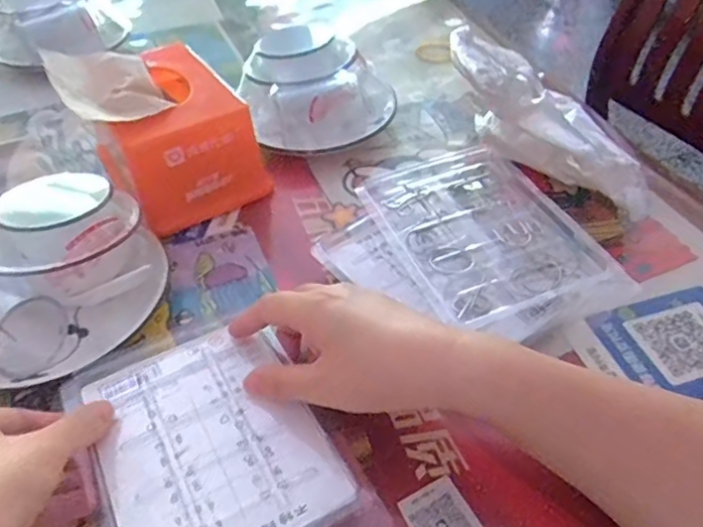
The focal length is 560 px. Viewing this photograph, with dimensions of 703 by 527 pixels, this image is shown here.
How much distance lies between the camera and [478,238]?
0.409m

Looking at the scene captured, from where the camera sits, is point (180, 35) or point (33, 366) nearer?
point (33, 366)

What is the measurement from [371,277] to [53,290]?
21.0 cm

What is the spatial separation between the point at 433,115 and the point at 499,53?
0.092 meters

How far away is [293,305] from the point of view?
0.315 m

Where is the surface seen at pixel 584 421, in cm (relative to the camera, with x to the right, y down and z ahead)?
(11.2, 7.6, 26.8)

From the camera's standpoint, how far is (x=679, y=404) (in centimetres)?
27.9

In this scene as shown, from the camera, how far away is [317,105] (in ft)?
1.643

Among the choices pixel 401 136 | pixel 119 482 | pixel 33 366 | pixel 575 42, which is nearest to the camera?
pixel 119 482

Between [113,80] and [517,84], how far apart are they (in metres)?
0.321

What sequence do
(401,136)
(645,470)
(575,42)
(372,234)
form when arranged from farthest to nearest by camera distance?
(575,42) > (401,136) > (372,234) > (645,470)

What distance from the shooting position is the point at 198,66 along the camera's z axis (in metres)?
0.493

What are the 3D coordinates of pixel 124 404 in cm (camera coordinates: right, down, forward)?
(-13.4, 8.4, 33.4)

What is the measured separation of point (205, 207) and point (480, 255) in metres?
0.230

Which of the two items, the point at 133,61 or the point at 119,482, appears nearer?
the point at 119,482

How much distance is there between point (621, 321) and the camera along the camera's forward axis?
1.285 ft

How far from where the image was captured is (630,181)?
43.0cm

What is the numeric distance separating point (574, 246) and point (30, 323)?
14.15 inches

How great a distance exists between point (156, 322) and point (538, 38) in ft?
8.477

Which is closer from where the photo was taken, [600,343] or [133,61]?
[600,343]

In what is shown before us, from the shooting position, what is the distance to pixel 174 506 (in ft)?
0.938

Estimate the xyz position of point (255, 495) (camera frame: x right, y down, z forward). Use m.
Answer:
(-0.049, 0.120, 0.289)

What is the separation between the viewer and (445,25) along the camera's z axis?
2.325 ft
